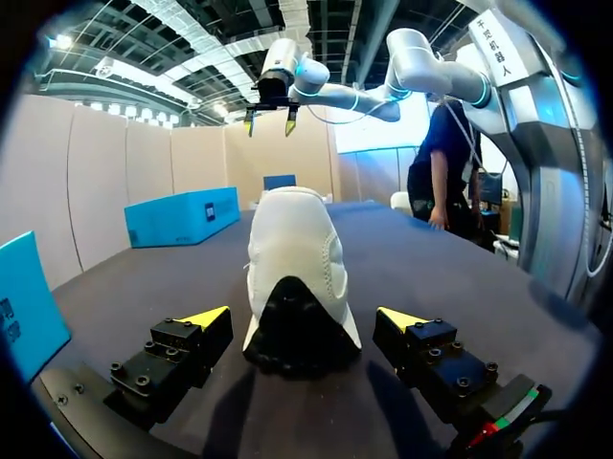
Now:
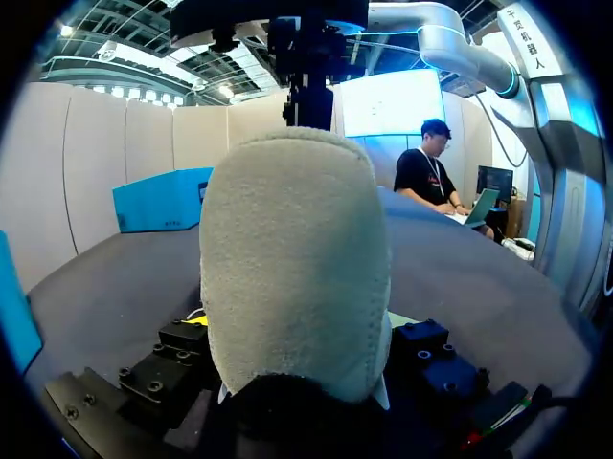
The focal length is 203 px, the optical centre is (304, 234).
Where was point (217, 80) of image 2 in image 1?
[212, 99]
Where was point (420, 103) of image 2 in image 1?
[407, 116]
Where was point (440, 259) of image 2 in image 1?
[412, 257]
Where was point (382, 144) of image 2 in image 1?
[373, 158]
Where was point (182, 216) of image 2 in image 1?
[192, 233]
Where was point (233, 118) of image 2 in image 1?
[229, 138]
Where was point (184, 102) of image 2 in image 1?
[179, 121]
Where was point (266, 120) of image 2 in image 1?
[262, 140]
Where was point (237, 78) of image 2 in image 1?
[230, 97]
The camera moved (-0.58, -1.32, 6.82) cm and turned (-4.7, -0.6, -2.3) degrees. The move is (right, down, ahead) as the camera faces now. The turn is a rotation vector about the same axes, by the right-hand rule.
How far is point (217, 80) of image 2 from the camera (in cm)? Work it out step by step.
Same point in image 1: (212, 99)
Lens distortion: too large to triangulate
Depth: about 392.6 cm
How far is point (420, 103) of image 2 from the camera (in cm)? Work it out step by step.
Same point in image 1: (407, 116)
Lens distortion: too large to triangulate
Depth: about 127.9 cm
